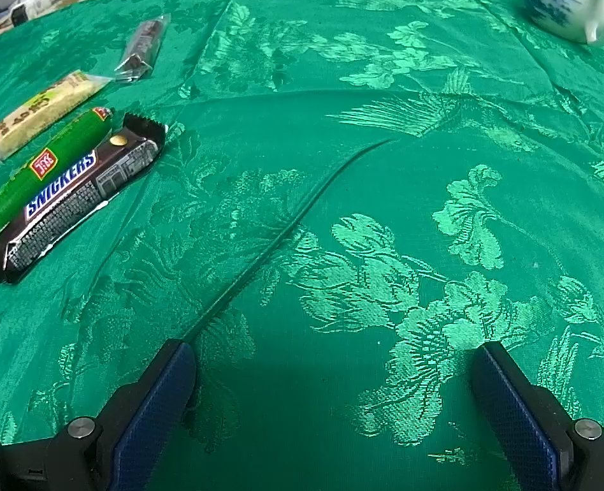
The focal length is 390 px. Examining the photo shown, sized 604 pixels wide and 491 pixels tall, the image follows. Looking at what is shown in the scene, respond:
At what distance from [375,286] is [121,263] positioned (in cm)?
9.9

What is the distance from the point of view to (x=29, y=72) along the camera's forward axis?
0.29 meters

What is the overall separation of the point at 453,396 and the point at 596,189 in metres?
0.13

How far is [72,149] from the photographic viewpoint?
0.574 ft

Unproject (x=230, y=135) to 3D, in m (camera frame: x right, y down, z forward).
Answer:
(-0.036, -0.055, 0.189)

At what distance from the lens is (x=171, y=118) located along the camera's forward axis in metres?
0.20

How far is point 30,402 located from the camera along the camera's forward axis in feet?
0.36

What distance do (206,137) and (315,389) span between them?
134 millimetres

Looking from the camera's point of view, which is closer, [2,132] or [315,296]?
[315,296]

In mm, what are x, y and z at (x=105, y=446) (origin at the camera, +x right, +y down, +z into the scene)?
(-41, 41, 66)

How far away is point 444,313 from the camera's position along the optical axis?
125mm

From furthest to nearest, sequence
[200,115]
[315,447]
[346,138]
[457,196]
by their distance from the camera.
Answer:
[200,115], [346,138], [457,196], [315,447]

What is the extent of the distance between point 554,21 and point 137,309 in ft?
1.28

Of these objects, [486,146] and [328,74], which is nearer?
[486,146]

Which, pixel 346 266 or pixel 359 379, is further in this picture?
pixel 346 266

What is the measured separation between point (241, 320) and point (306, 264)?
0.03m

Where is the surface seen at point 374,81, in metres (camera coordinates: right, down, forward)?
(0.041, -0.096, 0.213)

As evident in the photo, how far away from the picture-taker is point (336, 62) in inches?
9.06

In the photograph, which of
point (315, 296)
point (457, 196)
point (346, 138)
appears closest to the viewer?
point (315, 296)

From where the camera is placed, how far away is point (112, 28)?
32.5 cm

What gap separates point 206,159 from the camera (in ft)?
0.59

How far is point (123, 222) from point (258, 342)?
0.08m

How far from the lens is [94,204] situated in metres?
0.16
